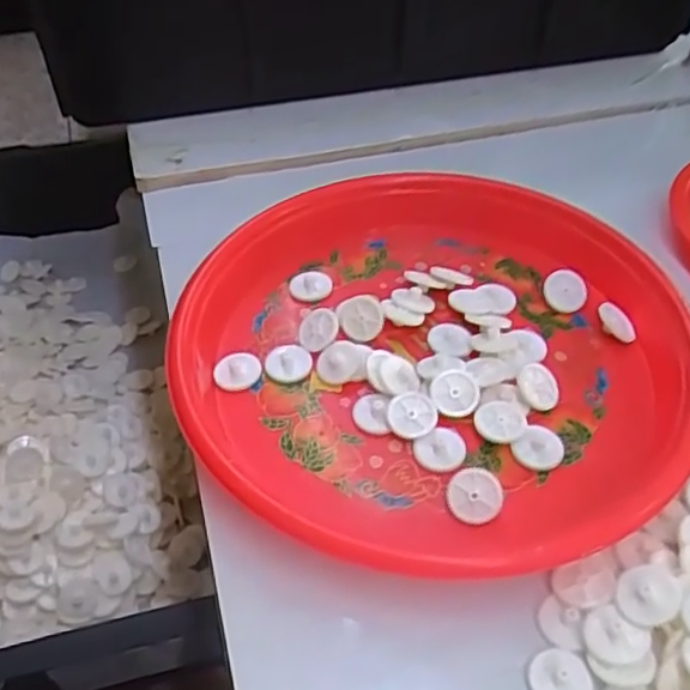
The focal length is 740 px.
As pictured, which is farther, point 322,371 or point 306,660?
point 322,371

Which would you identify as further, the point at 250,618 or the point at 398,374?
the point at 398,374

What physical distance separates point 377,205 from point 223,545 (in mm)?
209

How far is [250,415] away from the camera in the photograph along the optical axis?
0.337 m

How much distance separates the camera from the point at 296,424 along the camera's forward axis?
0.329m

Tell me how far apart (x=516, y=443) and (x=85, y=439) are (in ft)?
1.077

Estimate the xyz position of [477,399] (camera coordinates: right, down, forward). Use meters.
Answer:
(0.059, 0.024, 0.327)

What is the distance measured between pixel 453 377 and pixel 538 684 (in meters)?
0.128

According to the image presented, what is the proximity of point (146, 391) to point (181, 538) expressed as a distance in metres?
0.150

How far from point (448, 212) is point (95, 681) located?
32.9 cm

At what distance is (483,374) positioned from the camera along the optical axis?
1.122ft

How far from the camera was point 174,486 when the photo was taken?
51.4 centimetres

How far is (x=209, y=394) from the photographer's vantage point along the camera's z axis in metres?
0.338

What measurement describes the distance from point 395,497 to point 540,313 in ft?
0.444

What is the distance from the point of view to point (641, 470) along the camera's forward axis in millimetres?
290

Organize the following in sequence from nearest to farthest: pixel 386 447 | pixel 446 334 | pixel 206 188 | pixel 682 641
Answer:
pixel 682 641 → pixel 386 447 → pixel 446 334 → pixel 206 188

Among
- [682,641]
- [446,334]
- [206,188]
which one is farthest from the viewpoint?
[206,188]

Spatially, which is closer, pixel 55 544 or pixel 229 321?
pixel 229 321

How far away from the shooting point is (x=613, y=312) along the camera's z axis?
14.37 inches

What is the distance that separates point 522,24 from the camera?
53.1 centimetres

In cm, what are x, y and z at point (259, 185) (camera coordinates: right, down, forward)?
(-5.4, -10.2, 46.9)

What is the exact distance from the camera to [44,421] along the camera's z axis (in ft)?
1.721

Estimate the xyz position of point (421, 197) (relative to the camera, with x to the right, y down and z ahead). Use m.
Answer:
(0.041, -0.081, 0.401)
